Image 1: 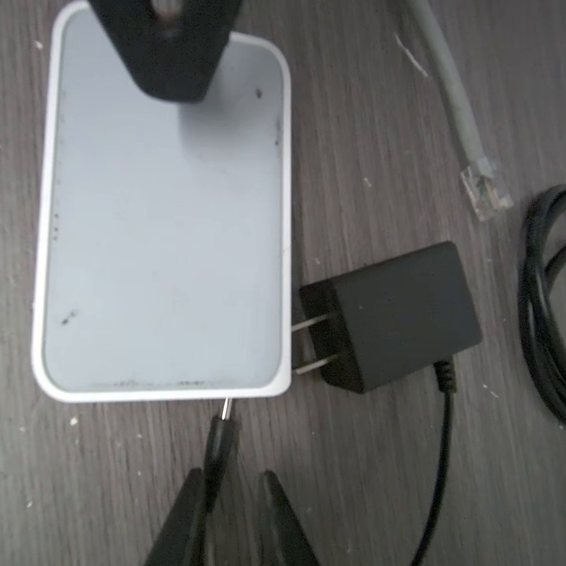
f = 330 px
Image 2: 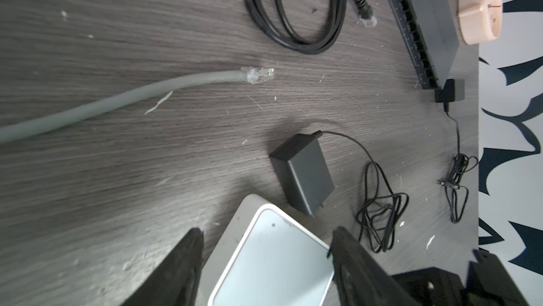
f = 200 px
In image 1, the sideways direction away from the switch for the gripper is right.
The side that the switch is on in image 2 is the right.
